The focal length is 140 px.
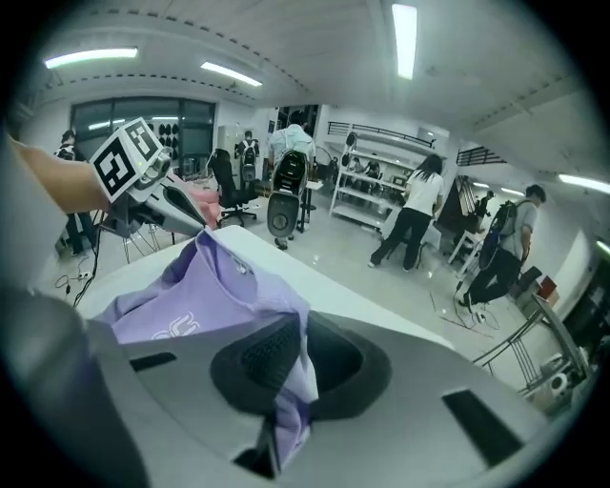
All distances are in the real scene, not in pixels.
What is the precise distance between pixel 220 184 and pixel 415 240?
2675mm

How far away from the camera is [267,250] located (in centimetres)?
43.9

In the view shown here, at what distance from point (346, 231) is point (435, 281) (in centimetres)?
169.6

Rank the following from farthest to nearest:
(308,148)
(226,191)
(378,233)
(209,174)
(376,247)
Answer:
(209,174) > (378,233) > (376,247) > (226,191) > (308,148)

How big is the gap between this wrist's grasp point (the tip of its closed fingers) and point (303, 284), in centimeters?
23.7

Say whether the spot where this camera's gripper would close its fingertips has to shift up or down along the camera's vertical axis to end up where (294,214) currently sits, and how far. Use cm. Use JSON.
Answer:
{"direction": "up", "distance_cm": 31.6}

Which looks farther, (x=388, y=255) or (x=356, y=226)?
(x=356, y=226)

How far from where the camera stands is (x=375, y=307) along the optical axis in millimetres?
302

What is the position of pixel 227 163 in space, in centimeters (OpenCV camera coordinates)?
(-97.9, -100.7, 158.3)

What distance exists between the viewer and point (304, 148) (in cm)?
120.1

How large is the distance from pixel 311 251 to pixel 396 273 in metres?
1.20

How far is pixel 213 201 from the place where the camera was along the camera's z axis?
1.65 meters

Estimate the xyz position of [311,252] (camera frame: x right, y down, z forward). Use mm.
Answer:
(98, 135, 1907)

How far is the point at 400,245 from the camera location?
2449 millimetres

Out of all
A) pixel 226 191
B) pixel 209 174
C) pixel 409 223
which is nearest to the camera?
pixel 409 223

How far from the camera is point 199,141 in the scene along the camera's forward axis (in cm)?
289.6

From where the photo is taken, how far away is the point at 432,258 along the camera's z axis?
7.187 ft

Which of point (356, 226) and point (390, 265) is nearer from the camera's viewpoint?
point (390, 265)

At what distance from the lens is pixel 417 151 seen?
206.2cm

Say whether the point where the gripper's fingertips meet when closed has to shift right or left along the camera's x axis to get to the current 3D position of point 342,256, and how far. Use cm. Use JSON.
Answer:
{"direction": "right", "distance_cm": 53.6}

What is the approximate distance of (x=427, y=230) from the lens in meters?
1.61

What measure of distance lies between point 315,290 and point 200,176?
462.8 centimetres

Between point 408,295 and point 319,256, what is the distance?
1.18 meters

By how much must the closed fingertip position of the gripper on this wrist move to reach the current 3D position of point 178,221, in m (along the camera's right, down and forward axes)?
(-0.171, -0.082, 0.059)

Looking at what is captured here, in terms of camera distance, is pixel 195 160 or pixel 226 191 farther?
pixel 195 160

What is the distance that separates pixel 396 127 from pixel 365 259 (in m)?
8.55

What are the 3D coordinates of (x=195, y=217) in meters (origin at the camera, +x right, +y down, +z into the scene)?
(-0.176, -0.039, 0.200)
